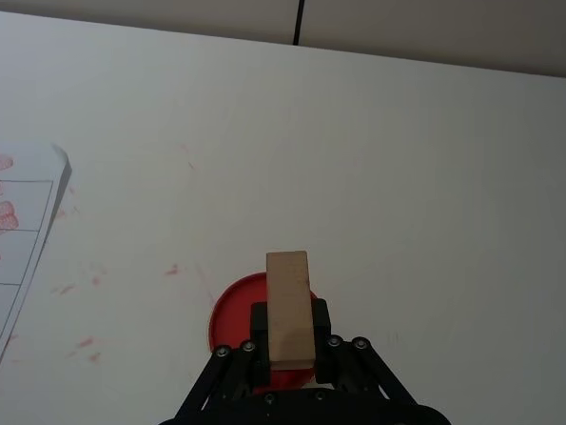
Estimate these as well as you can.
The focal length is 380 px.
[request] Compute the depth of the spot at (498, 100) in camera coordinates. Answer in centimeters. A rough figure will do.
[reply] 33 cm
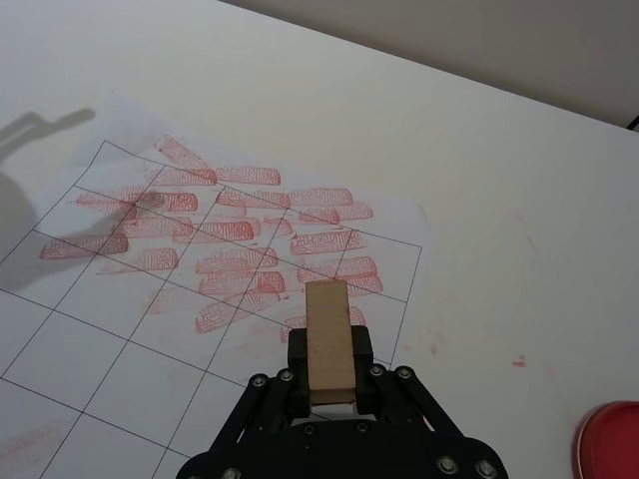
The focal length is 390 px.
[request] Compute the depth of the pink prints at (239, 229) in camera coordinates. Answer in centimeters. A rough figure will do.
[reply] 22 cm
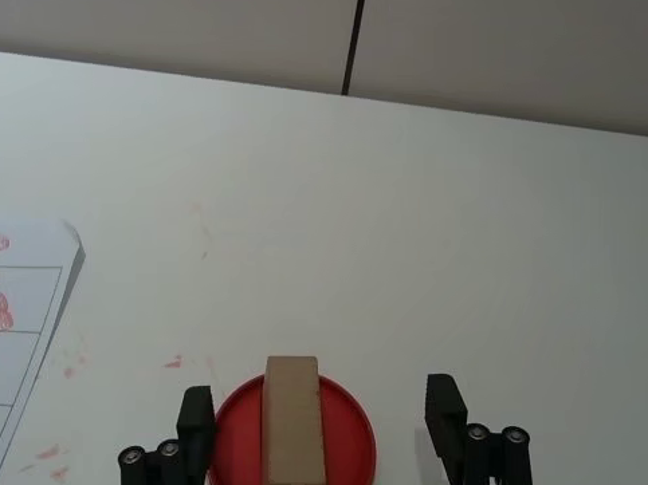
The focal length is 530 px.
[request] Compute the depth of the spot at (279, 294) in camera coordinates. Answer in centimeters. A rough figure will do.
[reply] 27 cm
